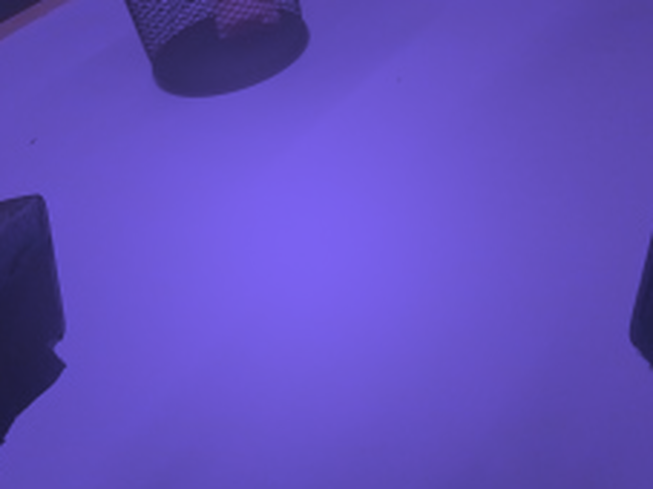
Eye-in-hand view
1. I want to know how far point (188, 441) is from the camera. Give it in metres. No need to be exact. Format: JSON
{"answer_m": 0.16}
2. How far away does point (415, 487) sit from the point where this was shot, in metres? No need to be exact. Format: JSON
{"answer_m": 0.14}
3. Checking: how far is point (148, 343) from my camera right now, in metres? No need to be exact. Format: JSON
{"answer_m": 0.19}
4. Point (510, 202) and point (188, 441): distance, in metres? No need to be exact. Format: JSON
{"answer_m": 0.12}
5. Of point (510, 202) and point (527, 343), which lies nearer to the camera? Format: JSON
{"answer": "point (527, 343)"}
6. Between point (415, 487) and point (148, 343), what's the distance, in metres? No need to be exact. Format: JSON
{"answer_m": 0.09}
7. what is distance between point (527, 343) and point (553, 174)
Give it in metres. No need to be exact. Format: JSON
{"answer_m": 0.07}
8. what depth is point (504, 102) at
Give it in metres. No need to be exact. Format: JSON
{"answer_m": 0.25}
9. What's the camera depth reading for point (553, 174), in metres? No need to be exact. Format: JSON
{"answer_m": 0.21}
